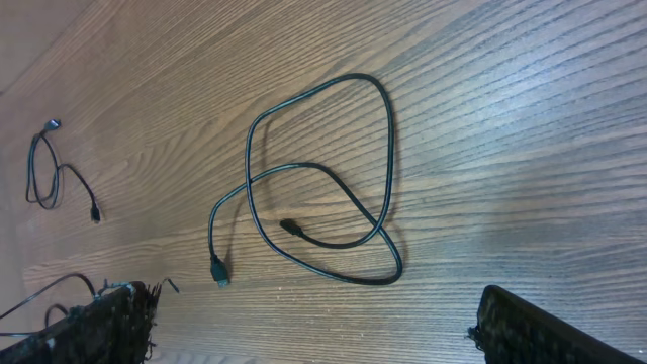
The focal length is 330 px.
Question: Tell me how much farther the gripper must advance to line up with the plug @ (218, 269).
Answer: around 228mm

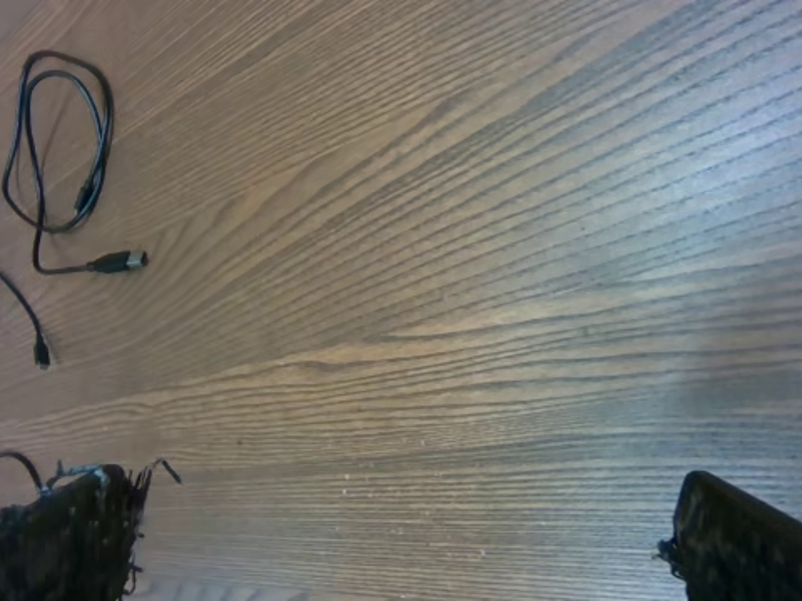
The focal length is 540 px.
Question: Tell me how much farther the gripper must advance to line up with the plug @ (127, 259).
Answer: around 343mm

